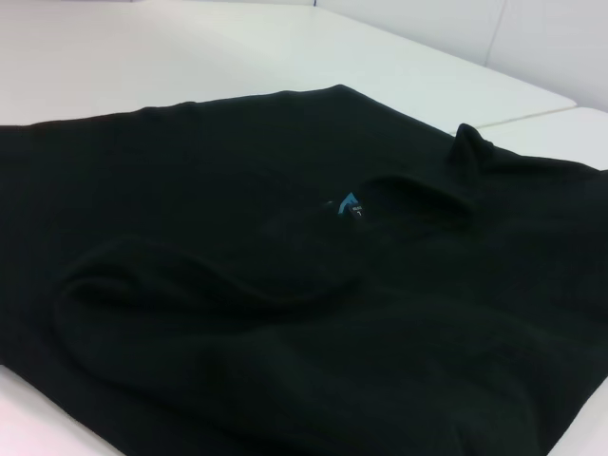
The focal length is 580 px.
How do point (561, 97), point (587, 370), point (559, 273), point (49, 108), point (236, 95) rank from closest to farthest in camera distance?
point (587, 370) < point (559, 273) < point (49, 108) < point (236, 95) < point (561, 97)

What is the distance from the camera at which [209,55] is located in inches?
28.19

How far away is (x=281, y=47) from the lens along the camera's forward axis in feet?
2.681

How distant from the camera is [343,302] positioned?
323mm

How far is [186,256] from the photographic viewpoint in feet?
1.064

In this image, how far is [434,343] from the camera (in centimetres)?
30.4

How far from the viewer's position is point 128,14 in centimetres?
82.1

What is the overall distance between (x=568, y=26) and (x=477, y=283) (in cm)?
64.7

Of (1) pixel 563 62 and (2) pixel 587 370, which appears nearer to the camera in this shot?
(2) pixel 587 370

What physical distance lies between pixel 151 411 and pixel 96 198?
18.0 cm

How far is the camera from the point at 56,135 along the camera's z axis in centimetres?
44.8

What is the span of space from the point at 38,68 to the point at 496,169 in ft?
1.456

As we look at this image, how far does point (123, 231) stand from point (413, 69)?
0.610m

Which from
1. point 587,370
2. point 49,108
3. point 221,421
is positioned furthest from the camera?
point 49,108

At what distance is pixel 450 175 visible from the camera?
51.6cm

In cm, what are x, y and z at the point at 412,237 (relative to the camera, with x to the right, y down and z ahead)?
(8.1, 0.4, 40.8)

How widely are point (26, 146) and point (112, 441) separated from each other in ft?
0.885

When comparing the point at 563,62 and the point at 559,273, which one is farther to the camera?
the point at 563,62

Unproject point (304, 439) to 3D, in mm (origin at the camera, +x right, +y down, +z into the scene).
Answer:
(3, 83, 232)

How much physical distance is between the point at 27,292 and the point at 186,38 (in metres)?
0.556

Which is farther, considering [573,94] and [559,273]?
[573,94]

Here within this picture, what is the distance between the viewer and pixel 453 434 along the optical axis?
24.8 cm

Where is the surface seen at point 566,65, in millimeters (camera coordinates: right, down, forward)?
(398, -247, 866)
